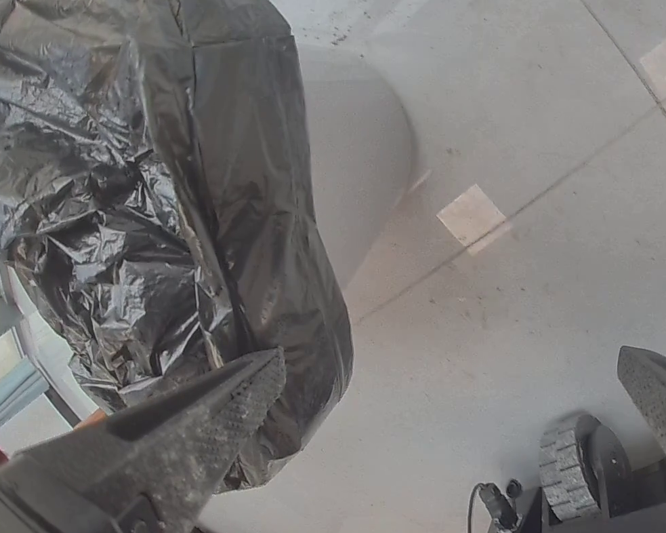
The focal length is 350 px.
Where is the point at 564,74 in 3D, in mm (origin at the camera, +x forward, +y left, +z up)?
(195, -168, 142)

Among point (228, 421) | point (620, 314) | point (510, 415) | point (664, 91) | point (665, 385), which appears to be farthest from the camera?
point (510, 415)

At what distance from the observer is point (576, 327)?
30.6cm

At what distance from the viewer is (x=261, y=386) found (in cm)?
10.1

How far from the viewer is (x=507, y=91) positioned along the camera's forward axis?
0.738 feet

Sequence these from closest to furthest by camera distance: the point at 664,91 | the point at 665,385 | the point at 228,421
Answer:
the point at 665,385 → the point at 228,421 → the point at 664,91

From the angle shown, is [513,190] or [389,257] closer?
[513,190]

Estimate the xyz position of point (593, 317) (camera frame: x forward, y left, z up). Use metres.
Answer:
(0.292, -0.253, -0.065)

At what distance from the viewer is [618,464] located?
30.4cm

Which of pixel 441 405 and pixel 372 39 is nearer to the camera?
pixel 372 39

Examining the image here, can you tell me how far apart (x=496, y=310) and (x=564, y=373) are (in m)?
0.125

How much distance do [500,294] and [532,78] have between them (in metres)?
0.210

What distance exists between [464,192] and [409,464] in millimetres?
504

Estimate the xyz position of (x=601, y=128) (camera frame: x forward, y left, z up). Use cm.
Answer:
(20.1, -20.5, 10.2)

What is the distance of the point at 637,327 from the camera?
275mm

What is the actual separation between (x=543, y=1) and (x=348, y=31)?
0.165 meters

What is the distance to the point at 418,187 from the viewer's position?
12.07 inches

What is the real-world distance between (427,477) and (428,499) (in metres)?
0.101

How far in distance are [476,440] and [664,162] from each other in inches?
17.62

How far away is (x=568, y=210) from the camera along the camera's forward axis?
0.819 ft

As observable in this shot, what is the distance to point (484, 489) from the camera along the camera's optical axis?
1.330 feet

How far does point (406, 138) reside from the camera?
28.7cm

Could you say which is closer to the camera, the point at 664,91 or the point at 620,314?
the point at 664,91
